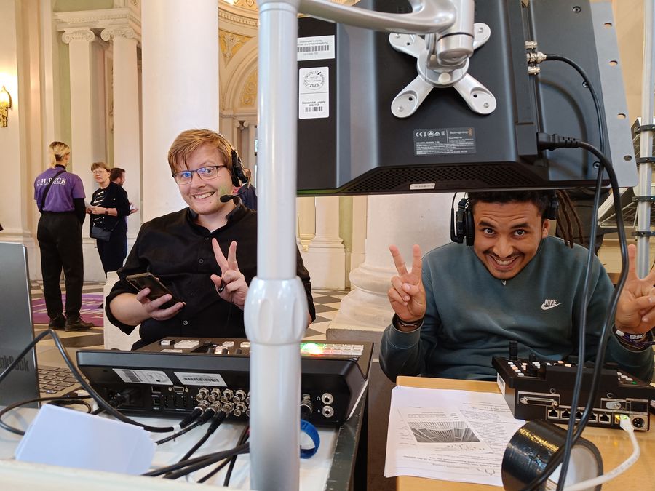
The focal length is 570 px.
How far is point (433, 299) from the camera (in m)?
1.39
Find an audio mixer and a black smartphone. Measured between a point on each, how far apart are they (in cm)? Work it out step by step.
Audio mixer: at (225, 377), depth ≈ 81.0 cm
Black smartphone: at (153, 287), depth ≈ 128.0 cm
Offset in the image plane ≈ 26.3 cm
Depth offset = 128.0 - 81.0 = 47.0 cm
Total distance = sqrt(offset in the image plane^2 + depth offset^2) = sqrt(26.3^2 + 47.0^2) = 53.9 cm
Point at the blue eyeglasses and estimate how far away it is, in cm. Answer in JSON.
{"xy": [199, 172], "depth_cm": 145.6}
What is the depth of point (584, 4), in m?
0.74
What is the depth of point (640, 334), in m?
1.13
